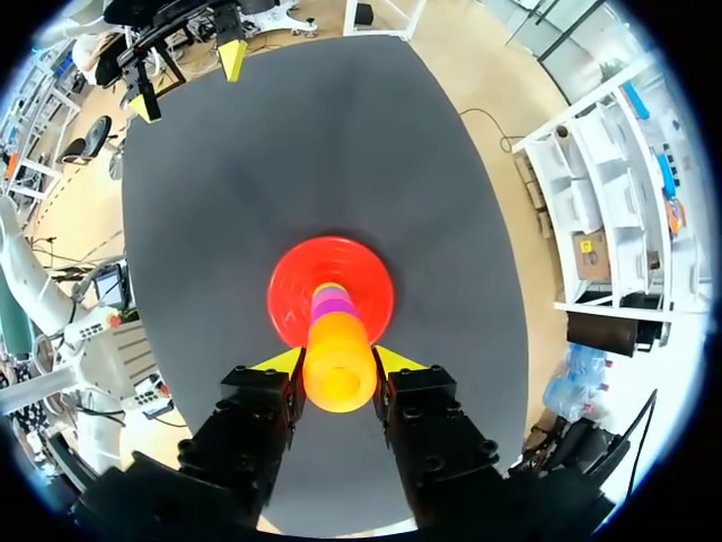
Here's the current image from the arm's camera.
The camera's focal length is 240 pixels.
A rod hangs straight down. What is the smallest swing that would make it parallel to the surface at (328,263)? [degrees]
86 degrees
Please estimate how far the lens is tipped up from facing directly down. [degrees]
7 degrees
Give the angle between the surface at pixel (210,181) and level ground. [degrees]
0 degrees
